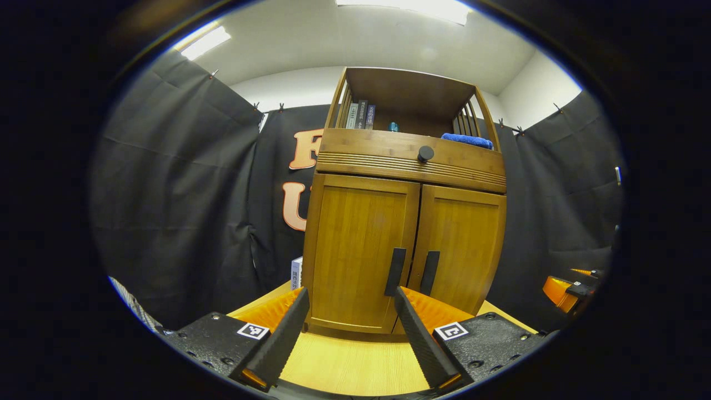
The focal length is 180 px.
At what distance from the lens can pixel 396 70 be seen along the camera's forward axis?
1.746ft

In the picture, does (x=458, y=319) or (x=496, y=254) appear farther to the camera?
(x=496, y=254)

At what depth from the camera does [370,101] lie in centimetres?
80.6

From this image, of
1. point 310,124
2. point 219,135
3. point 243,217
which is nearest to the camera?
point 219,135

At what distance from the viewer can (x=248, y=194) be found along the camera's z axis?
110.0 centimetres

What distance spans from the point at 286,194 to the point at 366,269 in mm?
861

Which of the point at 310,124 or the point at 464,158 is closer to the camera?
the point at 464,158

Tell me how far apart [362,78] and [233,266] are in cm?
142.8

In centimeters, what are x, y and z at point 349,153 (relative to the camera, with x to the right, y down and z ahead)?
(-1.2, -15.6, 47.2)

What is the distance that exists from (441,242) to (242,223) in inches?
45.48

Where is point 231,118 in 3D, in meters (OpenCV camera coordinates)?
(-0.822, -0.649, 0.858)

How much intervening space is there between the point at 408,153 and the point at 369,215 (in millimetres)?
219

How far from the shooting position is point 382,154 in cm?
46.2

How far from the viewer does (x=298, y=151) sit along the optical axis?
3.683 feet

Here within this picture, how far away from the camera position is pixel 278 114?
1.218m

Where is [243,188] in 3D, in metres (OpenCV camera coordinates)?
(-0.759, -0.112, 1.047)

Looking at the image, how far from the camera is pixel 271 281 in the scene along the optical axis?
1.110 m

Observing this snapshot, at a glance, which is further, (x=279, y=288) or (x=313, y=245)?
(x=279, y=288)

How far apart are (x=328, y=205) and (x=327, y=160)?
14.1 centimetres

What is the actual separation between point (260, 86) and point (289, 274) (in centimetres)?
187.3

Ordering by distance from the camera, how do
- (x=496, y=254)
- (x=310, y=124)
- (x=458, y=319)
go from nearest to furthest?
1. (x=458, y=319)
2. (x=496, y=254)
3. (x=310, y=124)

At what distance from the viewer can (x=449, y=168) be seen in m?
0.434

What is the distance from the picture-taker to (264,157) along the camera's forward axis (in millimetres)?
1156
